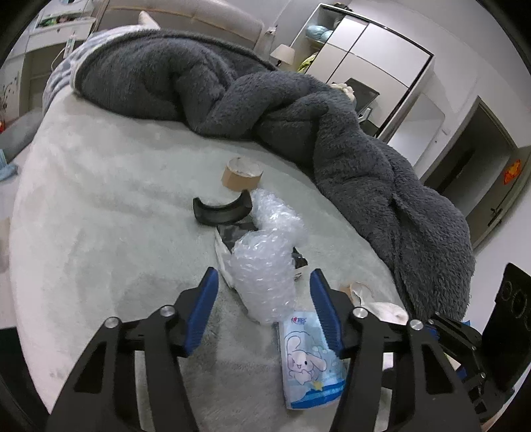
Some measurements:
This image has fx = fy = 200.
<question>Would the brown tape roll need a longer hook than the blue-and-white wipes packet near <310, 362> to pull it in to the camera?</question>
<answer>Yes</answer>
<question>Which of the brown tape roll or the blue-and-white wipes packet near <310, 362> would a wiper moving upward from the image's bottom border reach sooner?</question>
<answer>The blue-and-white wipes packet</answer>
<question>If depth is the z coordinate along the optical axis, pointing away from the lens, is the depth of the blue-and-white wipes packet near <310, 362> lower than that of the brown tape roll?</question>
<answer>Yes</answer>
